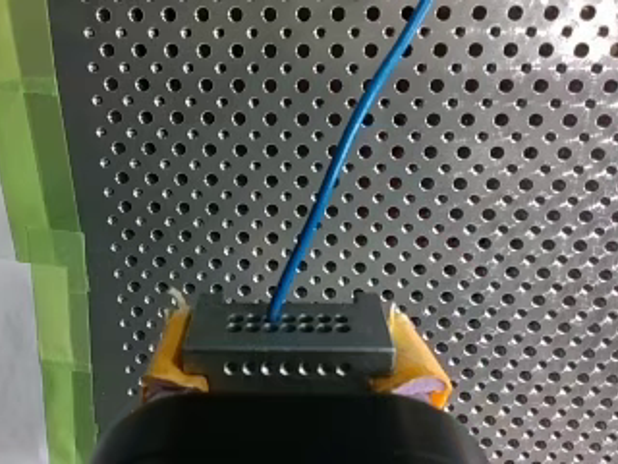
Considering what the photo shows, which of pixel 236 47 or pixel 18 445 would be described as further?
pixel 18 445

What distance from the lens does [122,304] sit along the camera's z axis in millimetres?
418

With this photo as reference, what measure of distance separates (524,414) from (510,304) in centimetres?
9.3

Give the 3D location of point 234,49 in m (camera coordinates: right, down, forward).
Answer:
(-0.046, -0.112, 0.358)

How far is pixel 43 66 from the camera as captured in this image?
361 millimetres

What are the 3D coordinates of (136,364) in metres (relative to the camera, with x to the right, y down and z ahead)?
(-0.132, 0.101, 0.435)

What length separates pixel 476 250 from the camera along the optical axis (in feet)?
1.288

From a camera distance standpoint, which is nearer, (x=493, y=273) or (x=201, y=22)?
(x=201, y=22)

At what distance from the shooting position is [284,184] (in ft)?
1.251

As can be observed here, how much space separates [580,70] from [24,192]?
36.1 cm

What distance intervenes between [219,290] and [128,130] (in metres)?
0.127

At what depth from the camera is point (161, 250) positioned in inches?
15.80

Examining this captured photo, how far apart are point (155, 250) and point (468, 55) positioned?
237 millimetres

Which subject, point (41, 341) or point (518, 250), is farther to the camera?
point (41, 341)

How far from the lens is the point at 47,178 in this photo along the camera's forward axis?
38.6 cm

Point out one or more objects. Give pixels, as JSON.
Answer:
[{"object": "blue cable", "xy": [340, 157]}, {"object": "black connector", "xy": [288, 335]}]

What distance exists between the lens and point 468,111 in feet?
1.185

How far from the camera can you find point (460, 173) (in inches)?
14.76
